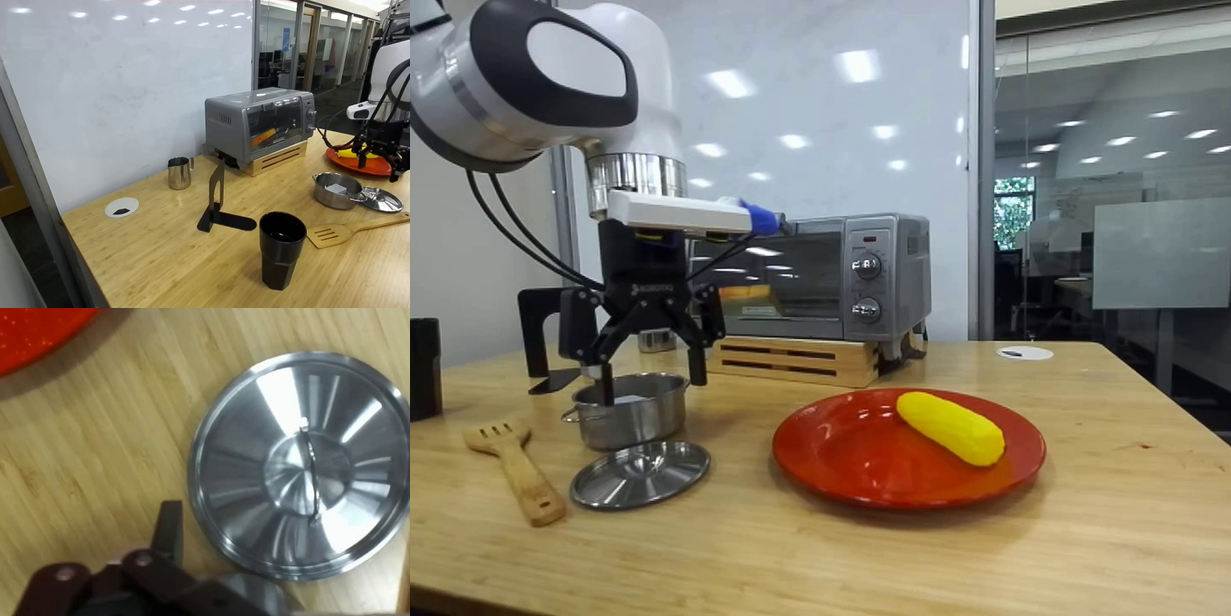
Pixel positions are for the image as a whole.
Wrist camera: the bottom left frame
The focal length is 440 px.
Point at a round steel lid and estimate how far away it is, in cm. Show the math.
Location: (230, 467)
Edges: (304, 352), (304, 579)
Span in pixels = 579 − 352 = 227 px
Actual span ≈ 12.1 cm
Depth = focal length × actual span / span in pixels = 440 × 12.1 / 227 = 23.5 cm
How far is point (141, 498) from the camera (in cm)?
23.4
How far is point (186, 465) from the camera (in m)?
0.231
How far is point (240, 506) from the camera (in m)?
0.232
